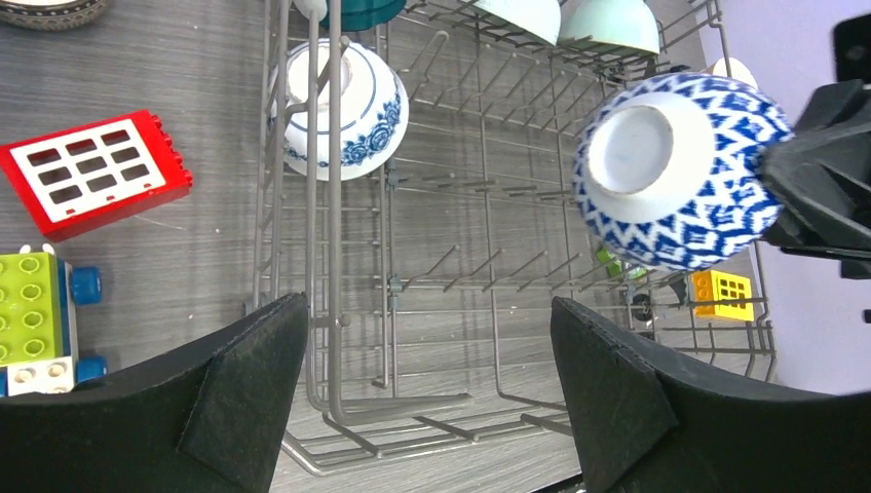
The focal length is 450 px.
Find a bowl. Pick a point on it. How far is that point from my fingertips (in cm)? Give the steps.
Where the fingertips would meet: at (428, 302), depth: about 14.9 cm
Bowl: at (676, 202), depth: about 21.6 cm
Forward = object depth - fingertip depth = 21.6 - 14.9 = 6.7 cm
Right of the fingertips: about 12.0 cm
Down from the fingertips: about -4.1 cm
Distance = sqrt(forward^2 + right^2 + down^2) = sqrt(6.7^2 + 12.0^2 + (-4.1)^2) = 14.3 cm
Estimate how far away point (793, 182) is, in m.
0.20
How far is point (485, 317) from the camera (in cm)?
47.4
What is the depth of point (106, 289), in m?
0.33
